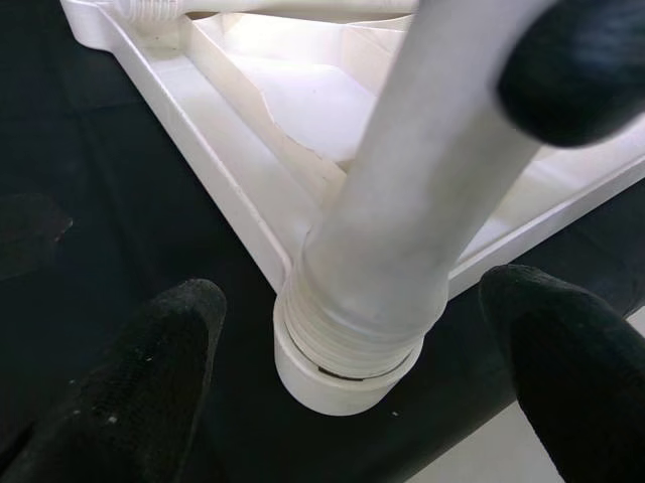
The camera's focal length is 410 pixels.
please estimate depth for the corner socket at pixel [338, 396]
A rough figure will do. Answer in a sentence.

The corner socket at pixel [338, 396] is at a depth of 15 centimeters.

Is the camera closer to the surface at [81, 119] than to the surface at [146, 399]? Answer yes or no.

No

From the camera, how far is the surface at [343, 34]? A rough figure will do. Answer in a sentence.

The scene depth at the surface at [343, 34] is 36 centimeters.

Give me the depth of the surface at [547, 109]. A rough figure will do. Answer in a sentence.

The surface at [547, 109] lies at roughly 7 centimeters from the camera.

Which object has the greater depth, the surface at [188, 247] or the surface at [500, 50]? Answer in a sentence.

For the surface at [188, 247] versus the surface at [500, 50], the deeper object is the surface at [188, 247].

